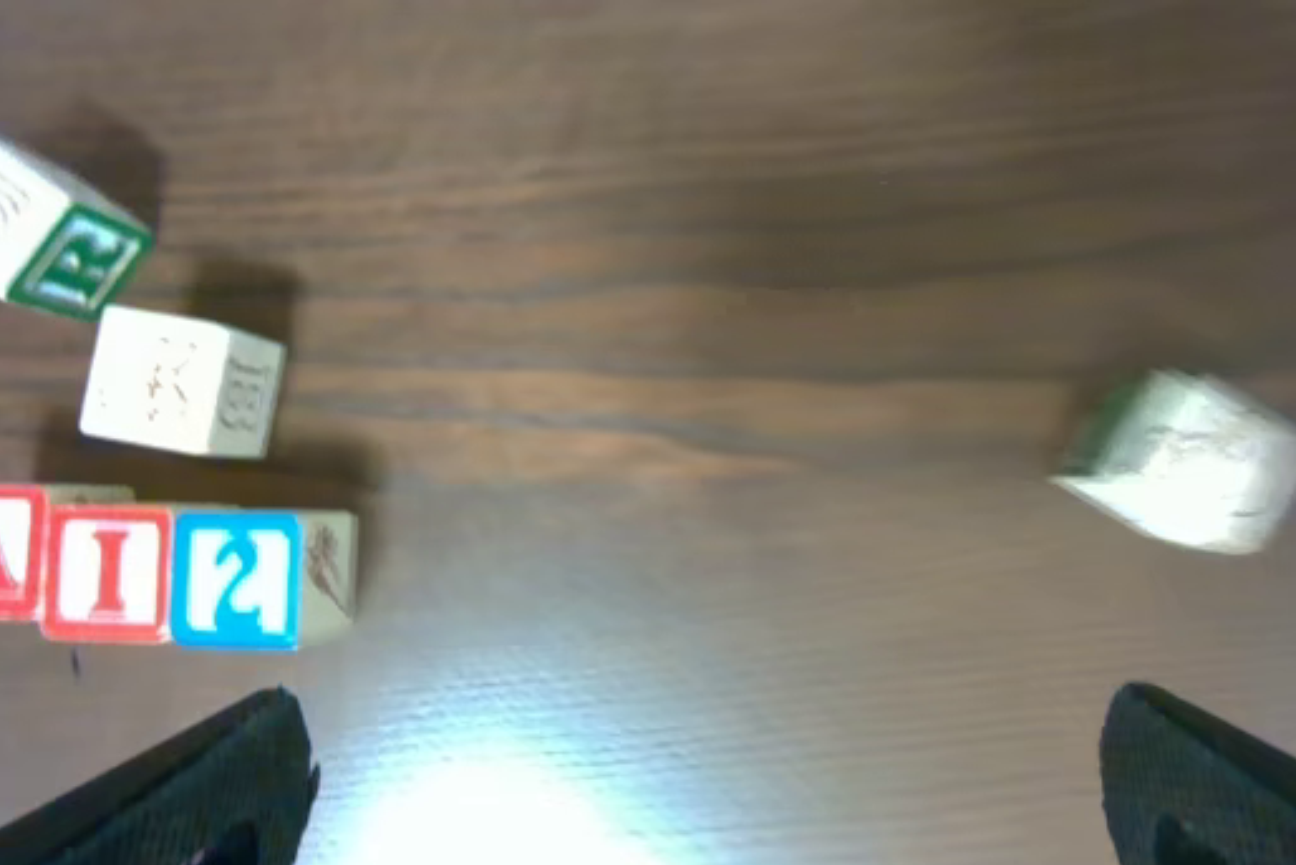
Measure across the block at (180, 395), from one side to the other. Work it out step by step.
Actual size ≈ 3.0 cm
Edge pixels: (170, 450), (195, 319)
Size in pixels = √((195 - 170)² + (450 - 319)²) = 133 px
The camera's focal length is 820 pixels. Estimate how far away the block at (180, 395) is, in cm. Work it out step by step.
Distance = focal length · actual size / size in pixels = 820 · 3.0 / 133 = 18.5 cm
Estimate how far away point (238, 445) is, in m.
0.197
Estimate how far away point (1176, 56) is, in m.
0.213
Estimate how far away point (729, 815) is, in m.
0.206
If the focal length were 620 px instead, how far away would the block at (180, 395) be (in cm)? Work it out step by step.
Distance = focal length · actual size / size in pixels = 620 · 3.0 / 133 = 14.0 cm
